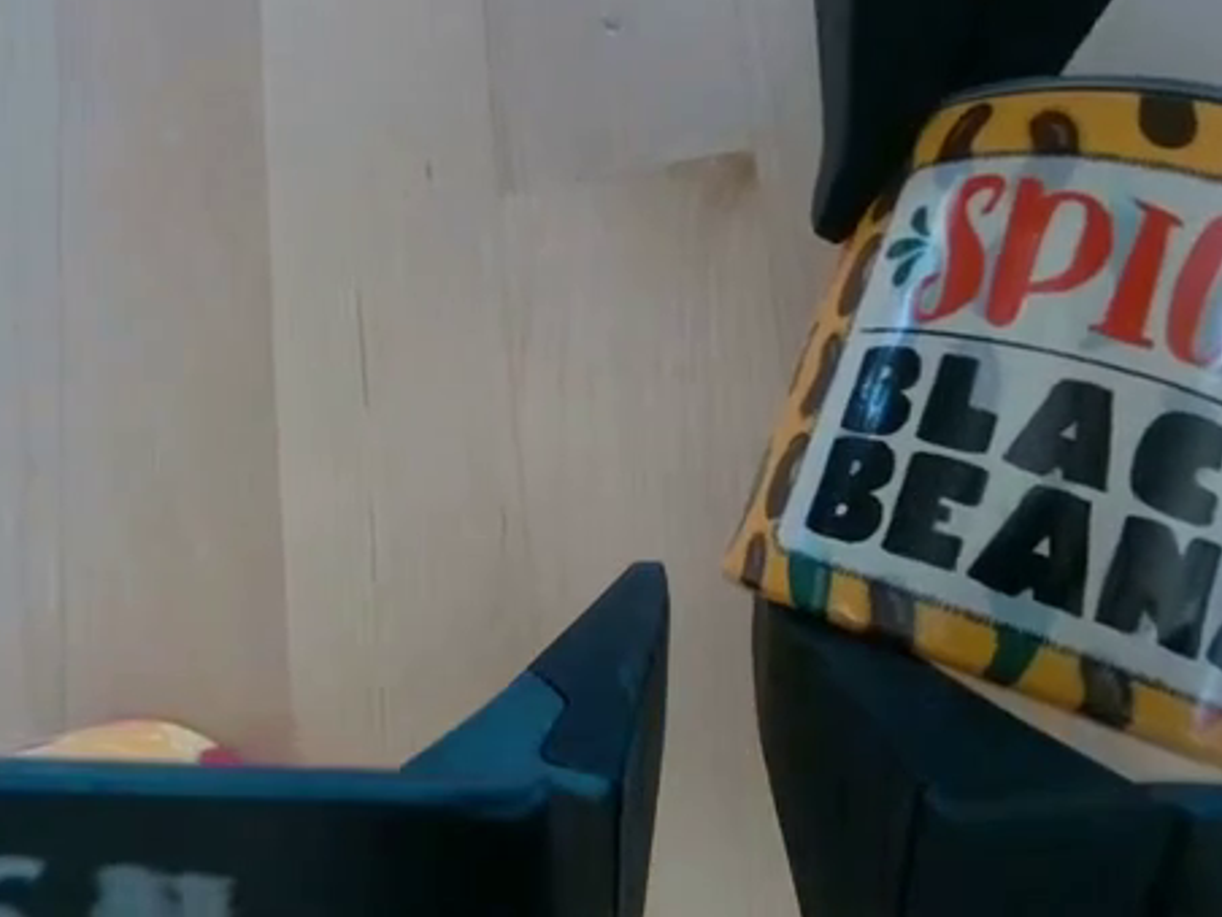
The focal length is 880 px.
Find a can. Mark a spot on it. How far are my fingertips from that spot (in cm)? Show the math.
Where the fingertips would meet: pixel (705, 600), depth ≈ 11.0 cm
Can: pixel (1063, 480), depth ≈ 7.1 cm
Forward = object depth − fingertip depth = 7.1 − 11.0 = -3.9 cm
Right of the fingertips ≈ 2.6 cm
Down from the fingertips ≈ -1.6 cm
Distance = √(forward² + right² + down²) = √((-3.9)² + 2.6² + (-1.6)²) = 5.0 cm
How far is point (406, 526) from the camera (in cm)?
15.9
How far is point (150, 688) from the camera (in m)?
0.163
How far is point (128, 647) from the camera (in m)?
0.165
